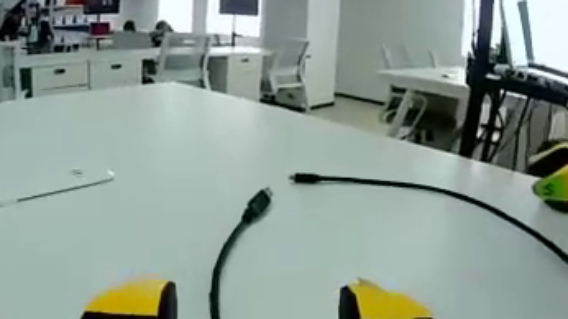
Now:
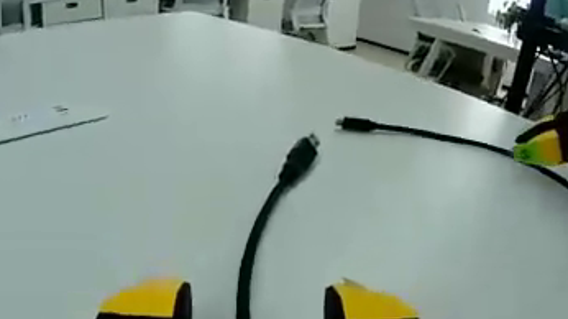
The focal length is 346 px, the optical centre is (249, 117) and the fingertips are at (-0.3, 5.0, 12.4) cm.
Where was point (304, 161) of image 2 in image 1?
[261, 208]
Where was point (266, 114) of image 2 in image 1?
[241, 176]
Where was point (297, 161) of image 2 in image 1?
[257, 207]
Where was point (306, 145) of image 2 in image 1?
[262, 196]
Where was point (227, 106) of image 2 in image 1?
[205, 168]
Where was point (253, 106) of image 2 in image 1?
[226, 167]
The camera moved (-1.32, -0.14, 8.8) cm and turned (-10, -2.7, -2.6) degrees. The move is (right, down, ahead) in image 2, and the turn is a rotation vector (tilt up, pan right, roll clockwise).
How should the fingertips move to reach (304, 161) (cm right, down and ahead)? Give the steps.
Match in image 1: (261, 208)
Lens distortion: small
Without the rotation = (261, 208) rotated by (10, 2.7, 2.6) degrees = (274, 147)
Shift in x = 274 − 304 = -30 px
Pixels from centre = 274 − 249 = 25 px
Depth = (focal length × move right − pixels from centre × move ahead) ÷ shift = (346 × (-1.32) − 25 × 8.8) ÷ (-30) = (-456.72 − 220) ÷ (-30) = -676.72 ÷ (-30) = 22.6 cm
Right of the camera = (x − centre x) × depth ÷ focal length = (304 − 249) × 22.6 ÷ 346 = 3.6 cm
Down from the camera = (y − centre y) × depth ÷ focal length = (161 − 117) × 22.6 ÷ 346 = 2.9 cm
Offset = (right, down, depth) − fingertips = (3.6, 2.9, 22.6) − (-0.3, 5.0, 12.4) = (3.9, -2.1, 10.2) cm
If I closed now, would that point be between the fingertips? no
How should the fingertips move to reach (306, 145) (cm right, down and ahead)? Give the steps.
Match in image 1: (262, 196)
Lens distortion: small
Without the rotation = (262, 196) rotated by (10, 2.7, 2.6) degrees = (276, 135)
Shift in x = 276 − 306 = -30 px
Pixels from centre = 276 − 249 = 27 px
Depth = (focal length × move right − pixels from centre × move ahead) ÷ shift = (346 × (-1.32) − 27 × 8.8) ÷ (-30) = (-456.72 − 237.6) ÷ (-30) = -694.32 ÷ (-30) = 23.1 cm
Right of the camera = (x − centre x) × depth ÷ focal length = (306 − 249) × 23.1 ÷ 346 = 3.8 cm
Down from the camera = (y − centre y) × depth ÷ focal length = (145 − 117) × 23.1 ÷ 346 = 1.9 cm
Offset = (right, down, depth) − fingertips = (3.8, 1.9, 23.1) − (-0.3, 5.0, 12.4) = (4.1, -3.1, 10.7) cm
If I closed now, would that point be between the fingertips? no
